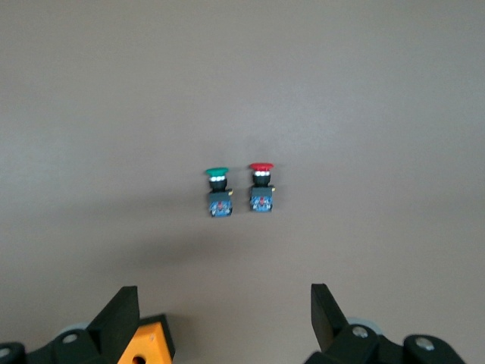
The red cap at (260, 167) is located 32.0 cm from the end effector's fingertips.
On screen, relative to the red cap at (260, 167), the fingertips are lower.
